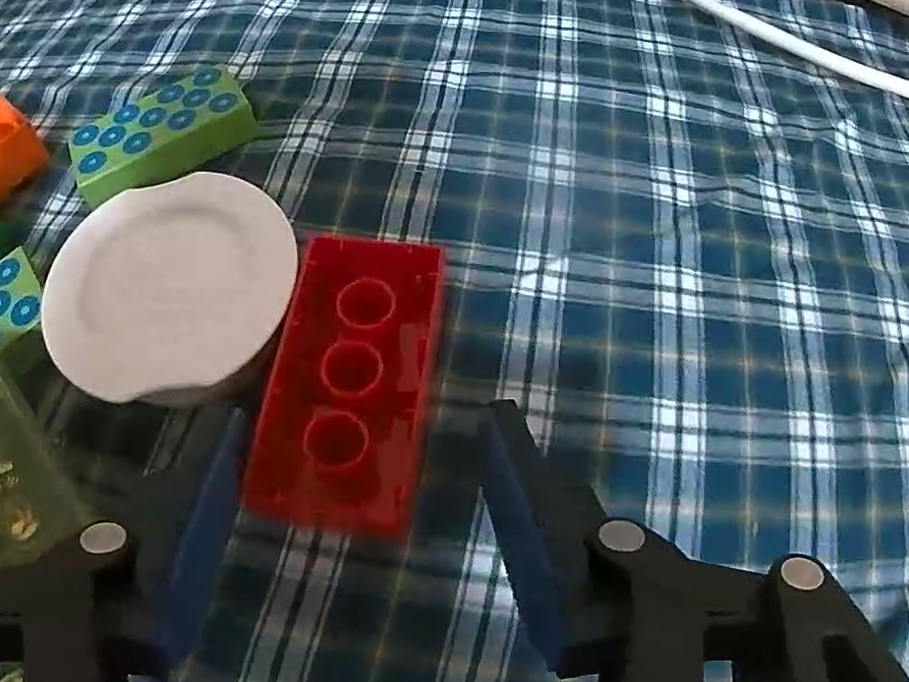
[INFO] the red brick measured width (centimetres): 3.2
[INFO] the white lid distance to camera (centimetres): 14.2
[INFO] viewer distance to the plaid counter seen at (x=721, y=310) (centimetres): 14.7
